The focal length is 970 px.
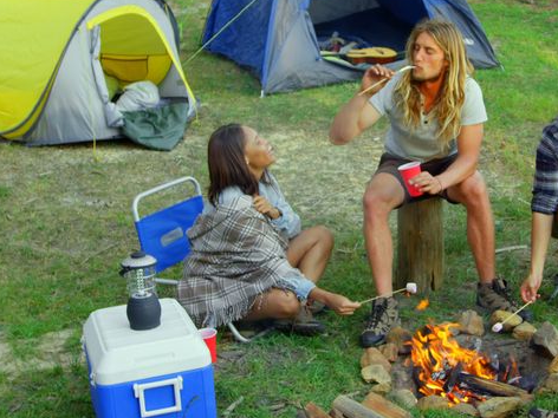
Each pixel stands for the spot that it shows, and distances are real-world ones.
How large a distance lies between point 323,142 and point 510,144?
137cm

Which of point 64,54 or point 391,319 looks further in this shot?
point 64,54

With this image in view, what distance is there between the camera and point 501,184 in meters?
5.90

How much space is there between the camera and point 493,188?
5855mm

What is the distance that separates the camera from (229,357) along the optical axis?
3.92 metres

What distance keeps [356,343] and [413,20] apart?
20.2 ft

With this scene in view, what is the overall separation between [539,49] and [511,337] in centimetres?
571

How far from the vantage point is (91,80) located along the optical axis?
7144 millimetres

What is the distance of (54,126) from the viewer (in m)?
7.14

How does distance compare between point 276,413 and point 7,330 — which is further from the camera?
point 7,330

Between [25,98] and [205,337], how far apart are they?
13.3 ft

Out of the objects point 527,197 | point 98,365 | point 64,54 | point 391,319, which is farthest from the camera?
point 64,54

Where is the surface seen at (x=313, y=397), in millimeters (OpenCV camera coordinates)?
(130, 683, 3553)

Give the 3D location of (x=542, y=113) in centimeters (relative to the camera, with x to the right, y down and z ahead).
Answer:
(198, -72, 711)

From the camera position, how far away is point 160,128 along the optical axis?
7.27 m

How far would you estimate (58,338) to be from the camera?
430 centimetres

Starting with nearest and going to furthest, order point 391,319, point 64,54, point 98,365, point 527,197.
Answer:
point 98,365 < point 391,319 < point 527,197 < point 64,54

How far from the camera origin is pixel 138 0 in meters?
7.68

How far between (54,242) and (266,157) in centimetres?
189

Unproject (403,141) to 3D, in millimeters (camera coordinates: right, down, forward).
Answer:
(566, -309, 4369)

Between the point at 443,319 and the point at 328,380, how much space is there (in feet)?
2.43

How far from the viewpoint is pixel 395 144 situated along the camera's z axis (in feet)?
14.5

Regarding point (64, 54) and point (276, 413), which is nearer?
point (276, 413)
